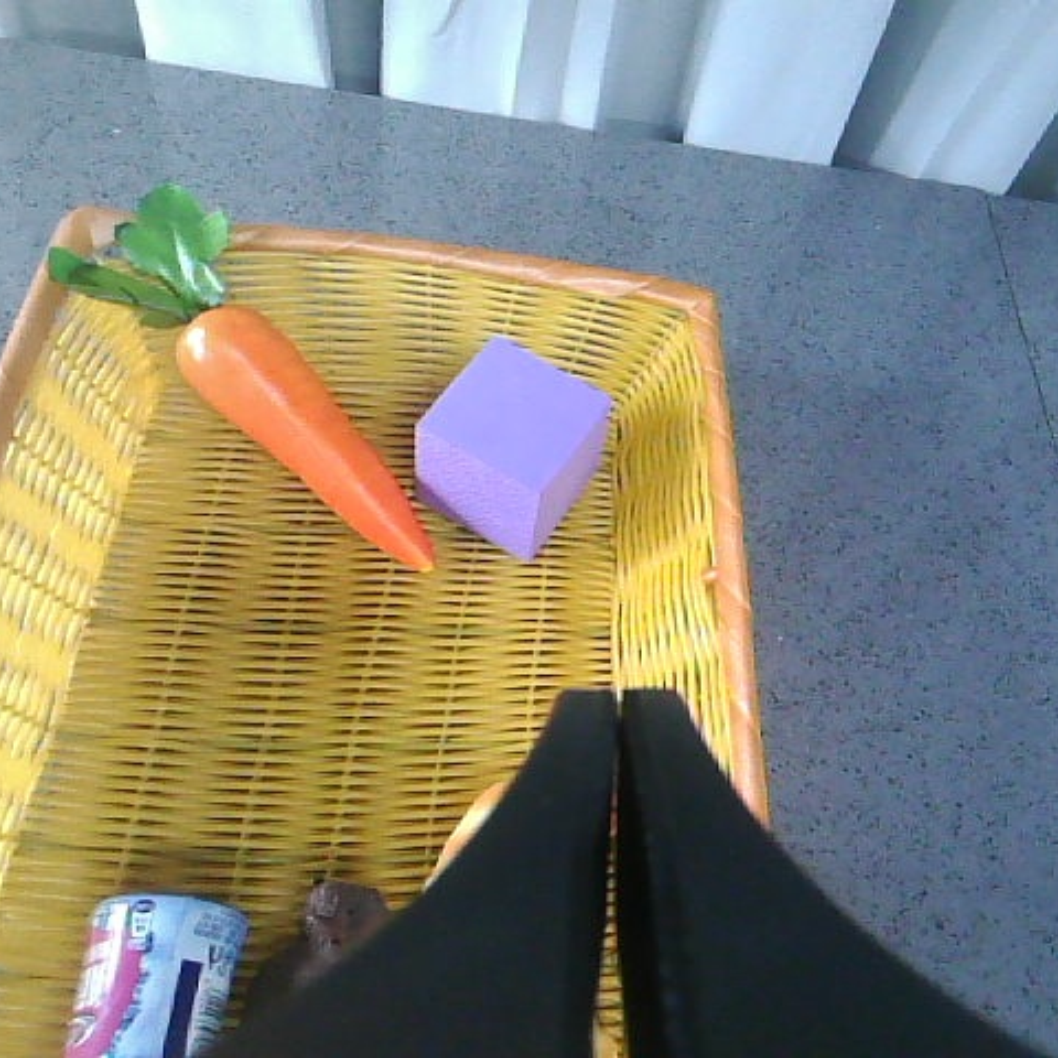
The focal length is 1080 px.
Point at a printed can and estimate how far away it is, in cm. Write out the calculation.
Pixel: (162, 953)
Endpoints: (84, 967), (226, 996)
Span in pixels = √((226 - 84)² + (996 - 967)²) = 145 px
Actual span ≈ 4.3 cm
Depth = focal length × actual span / span in pixels = 1080 × 4.3 / 145 = 32.0 cm
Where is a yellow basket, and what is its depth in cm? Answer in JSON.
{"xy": [190, 693], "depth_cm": 41.9}
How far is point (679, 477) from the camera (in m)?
0.473
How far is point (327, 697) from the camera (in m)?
0.430
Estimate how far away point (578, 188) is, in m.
0.622
